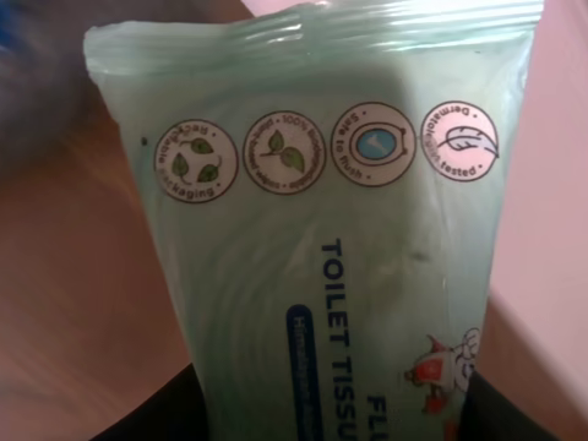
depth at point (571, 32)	415 millimeters
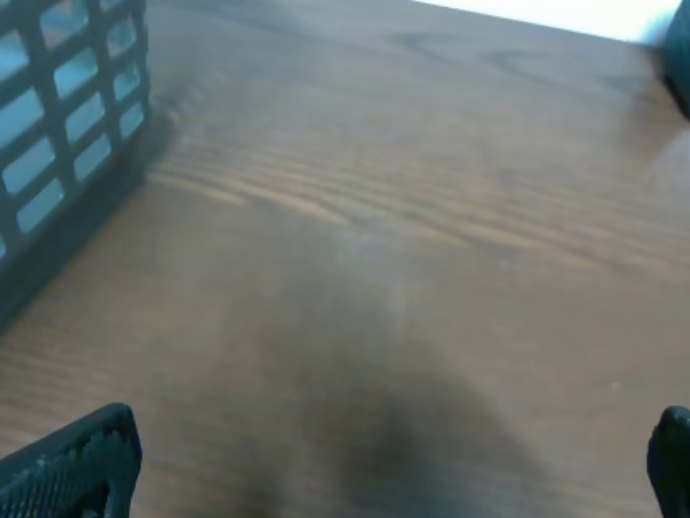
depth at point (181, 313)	269 millimeters
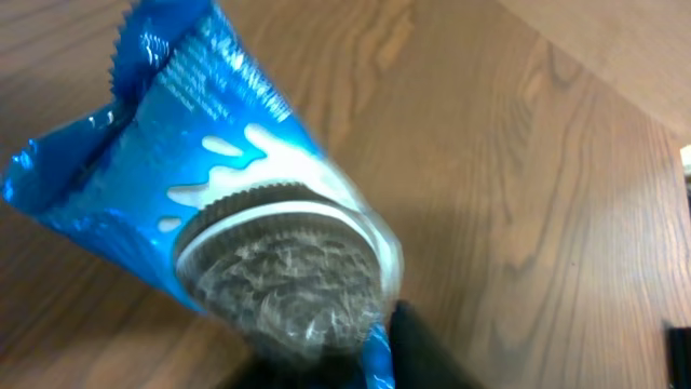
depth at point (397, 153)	296 millimeters
